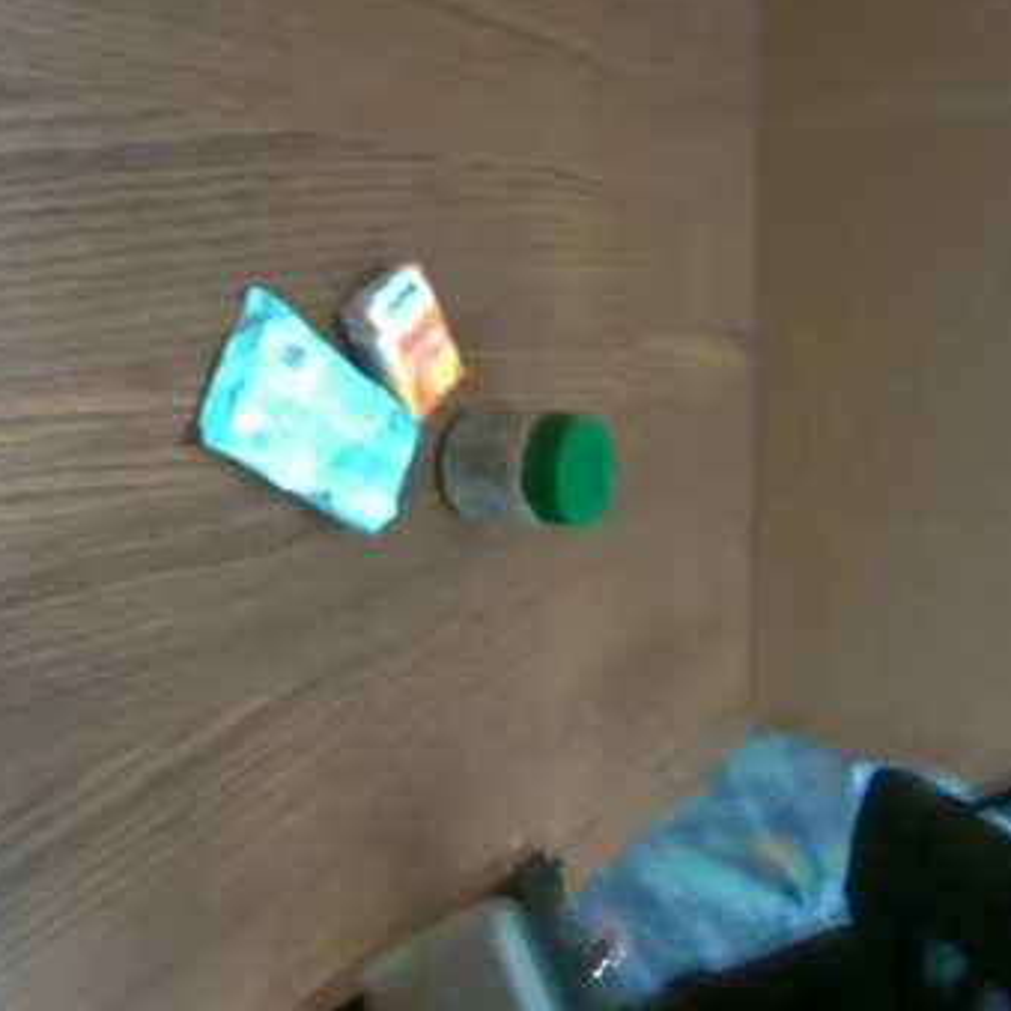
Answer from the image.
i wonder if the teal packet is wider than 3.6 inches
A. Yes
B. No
B
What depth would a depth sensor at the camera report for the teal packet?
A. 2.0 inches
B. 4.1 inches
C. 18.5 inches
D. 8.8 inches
C
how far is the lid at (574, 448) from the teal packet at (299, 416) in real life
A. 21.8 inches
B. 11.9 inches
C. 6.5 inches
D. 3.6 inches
C
